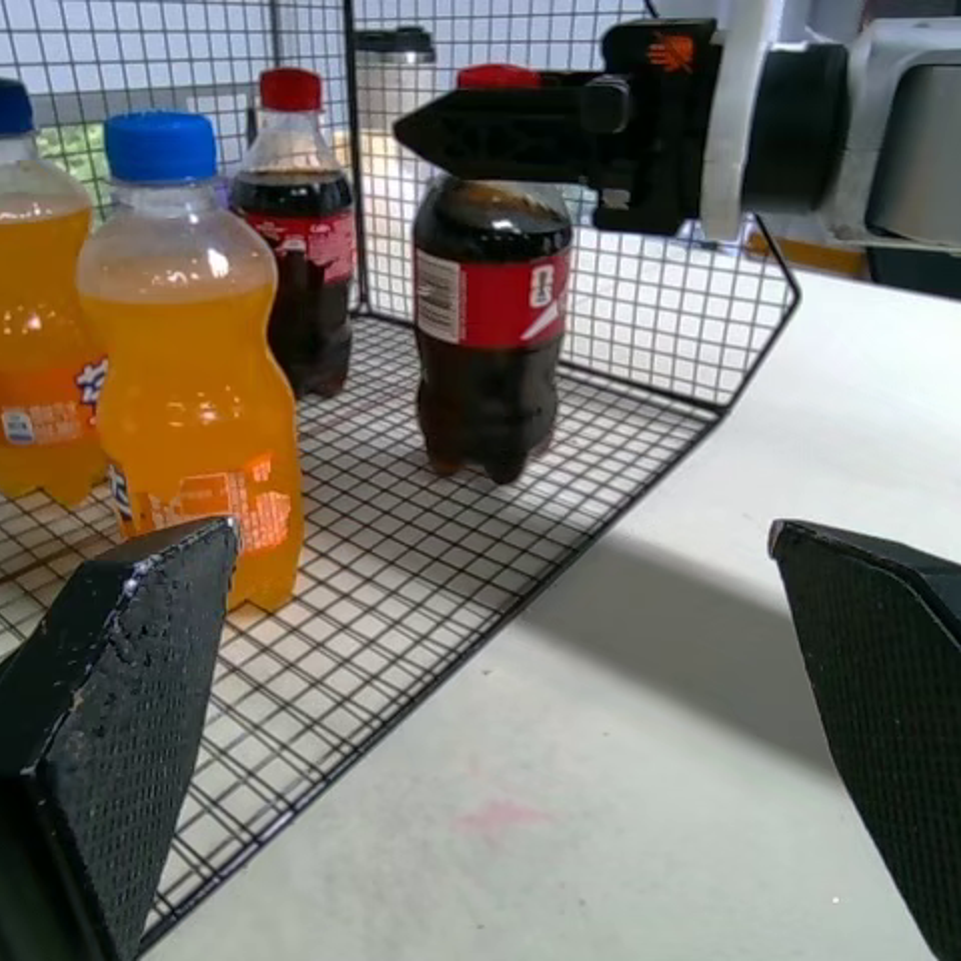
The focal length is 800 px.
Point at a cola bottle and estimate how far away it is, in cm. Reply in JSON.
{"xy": [491, 239], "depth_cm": 27.1}
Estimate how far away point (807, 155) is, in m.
0.210
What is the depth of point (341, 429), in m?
0.397
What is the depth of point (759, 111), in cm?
21.0
